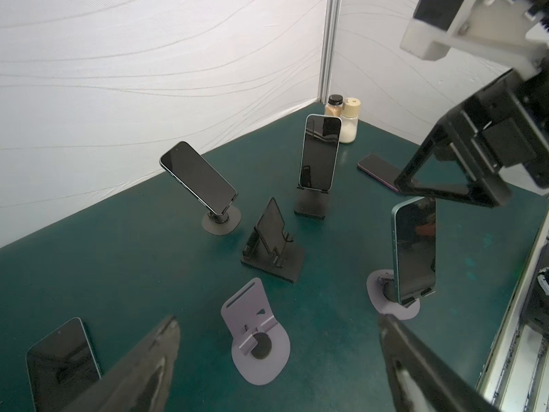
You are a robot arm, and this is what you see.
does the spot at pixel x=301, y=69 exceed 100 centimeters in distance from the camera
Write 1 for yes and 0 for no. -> 0
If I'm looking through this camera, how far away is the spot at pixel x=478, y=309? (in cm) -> I'd estimate 37.8 centimeters.
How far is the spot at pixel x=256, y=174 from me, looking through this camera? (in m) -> Estimated at 0.622 meters.
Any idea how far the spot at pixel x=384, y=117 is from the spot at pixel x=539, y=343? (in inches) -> The distance is about 25.7 inches.
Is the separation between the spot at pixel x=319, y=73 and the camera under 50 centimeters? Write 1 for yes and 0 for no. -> 0
